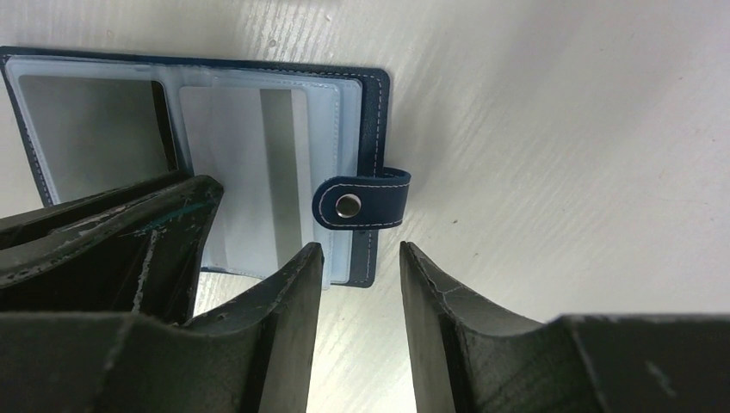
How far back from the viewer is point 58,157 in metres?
0.169

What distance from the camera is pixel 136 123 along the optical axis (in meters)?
0.159

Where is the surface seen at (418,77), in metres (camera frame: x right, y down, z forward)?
(0.022, -0.052, 0.147)

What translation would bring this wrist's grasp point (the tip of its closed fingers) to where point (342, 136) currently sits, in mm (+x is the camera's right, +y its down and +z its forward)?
(-7, -47, 8)

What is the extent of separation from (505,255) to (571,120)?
6.7 cm

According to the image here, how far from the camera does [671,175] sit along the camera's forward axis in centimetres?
15.6

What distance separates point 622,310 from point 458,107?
136 millimetres

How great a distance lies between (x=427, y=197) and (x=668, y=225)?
10.9cm

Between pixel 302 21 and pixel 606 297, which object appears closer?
pixel 302 21

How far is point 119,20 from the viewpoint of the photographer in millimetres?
146

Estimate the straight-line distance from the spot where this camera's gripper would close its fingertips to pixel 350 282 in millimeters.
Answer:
45

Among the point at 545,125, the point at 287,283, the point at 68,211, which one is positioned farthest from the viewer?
the point at 545,125

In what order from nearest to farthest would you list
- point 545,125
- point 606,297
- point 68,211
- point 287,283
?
point 287,283 < point 68,211 < point 545,125 < point 606,297

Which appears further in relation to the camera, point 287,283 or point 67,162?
point 67,162

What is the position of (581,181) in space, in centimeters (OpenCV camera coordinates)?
(9.5, -1.1, 16.0)

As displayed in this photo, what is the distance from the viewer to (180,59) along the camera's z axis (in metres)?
0.150

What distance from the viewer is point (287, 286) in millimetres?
97

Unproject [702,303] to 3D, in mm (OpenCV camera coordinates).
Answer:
(167, 47, 181)

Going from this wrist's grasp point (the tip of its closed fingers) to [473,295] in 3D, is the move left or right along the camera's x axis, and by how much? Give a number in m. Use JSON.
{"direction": "right", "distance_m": 0.029}

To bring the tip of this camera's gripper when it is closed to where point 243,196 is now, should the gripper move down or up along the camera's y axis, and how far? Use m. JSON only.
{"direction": "up", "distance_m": 0.022}

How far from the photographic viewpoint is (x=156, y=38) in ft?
0.485

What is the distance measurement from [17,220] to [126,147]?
55 mm

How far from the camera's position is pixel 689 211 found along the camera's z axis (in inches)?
6.38

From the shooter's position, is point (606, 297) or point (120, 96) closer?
point (120, 96)

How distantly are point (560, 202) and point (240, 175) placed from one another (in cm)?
14.3

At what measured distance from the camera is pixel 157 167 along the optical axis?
166 mm

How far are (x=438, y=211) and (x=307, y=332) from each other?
3.46 inches
